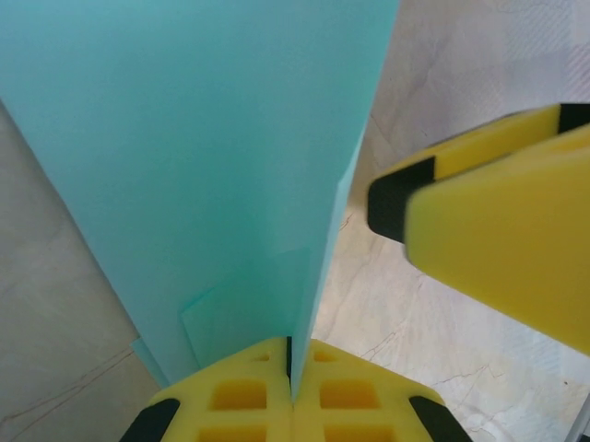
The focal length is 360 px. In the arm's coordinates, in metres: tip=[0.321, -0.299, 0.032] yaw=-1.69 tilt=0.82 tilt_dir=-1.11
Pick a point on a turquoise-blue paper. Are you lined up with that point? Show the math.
Turquoise-blue paper: pixel (194, 128)
Where the gripper would land, going straight down: (266, 347)
Offset right in the image ≈ -0.021 m
Offset up in the image ≈ 0.058 m
Image right, in the arm's axes = (cos(yaw), sin(yaw)) = (cos(-1.69), sin(-1.69)) = (-0.119, -0.993)
Image up, in the arm's axes = (-sin(yaw), cos(yaw)) = (0.993, -0.119)
Move = offset right × image right + offset up × image up = -0.021 × (-0.119, -0.993) + 0.058 × (0.993, -0.119) = (0.060, 0.014) m
Target = tip + move = (0.321, -0.299) + (0.060, 0.014) = (0.381, -0.285) m
Distance to move = √(0.060² + 0.014²) = 0.062 m
Lined up (within 0.02 m)? 0.062 ≥ 0.02, so no
